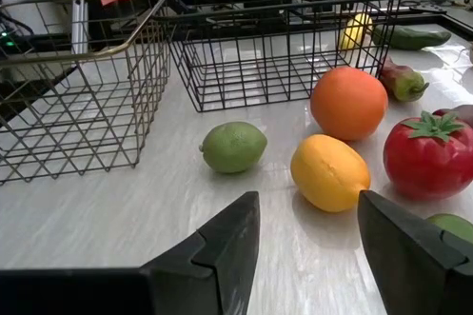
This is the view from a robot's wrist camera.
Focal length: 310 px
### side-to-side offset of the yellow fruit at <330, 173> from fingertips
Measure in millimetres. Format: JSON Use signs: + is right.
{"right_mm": 26}

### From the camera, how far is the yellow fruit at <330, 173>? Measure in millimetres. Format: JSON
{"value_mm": 225}

